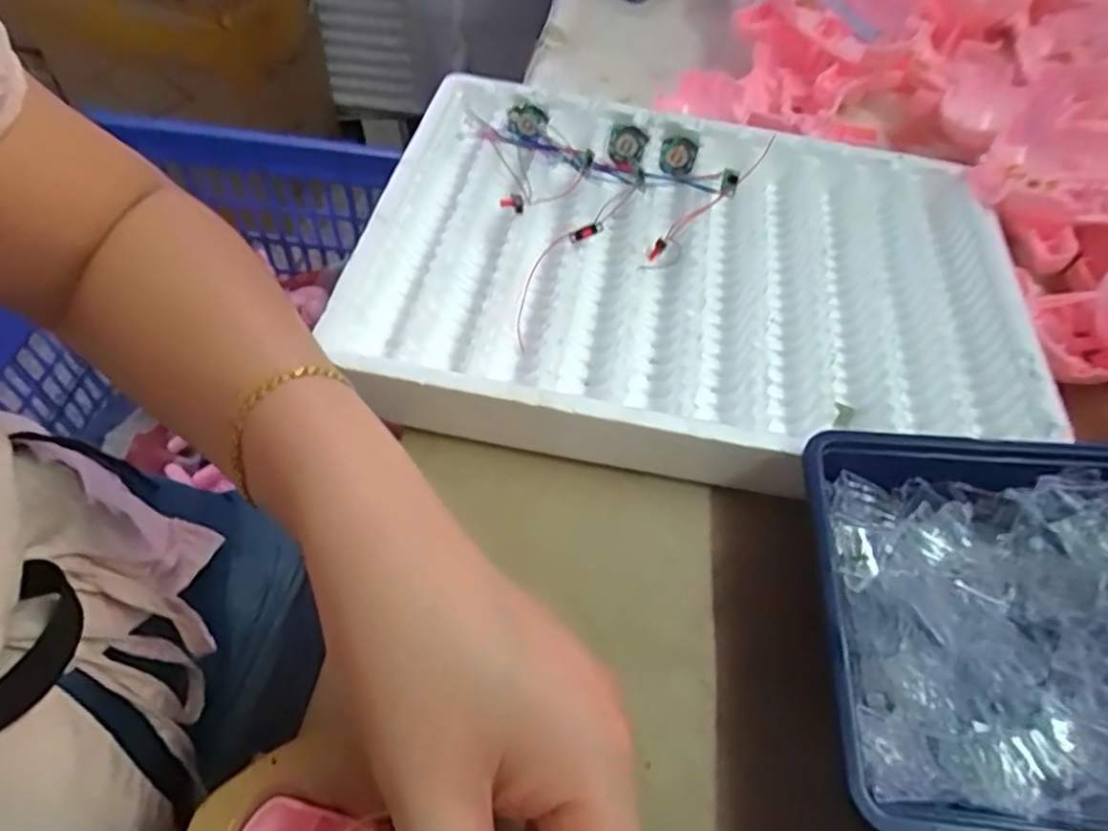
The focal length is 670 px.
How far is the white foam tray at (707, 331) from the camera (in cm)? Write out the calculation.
Edges: (329, 297), (1071, 434)
True span ≈ 41.8 cm
Span in pixels = √((1071 − 329)² + (434 − 297)²) = 755 px
Depth = focal length × true span ÷ span in pixels = 670 × 41.8 ÷ 755 = 37.1 cm
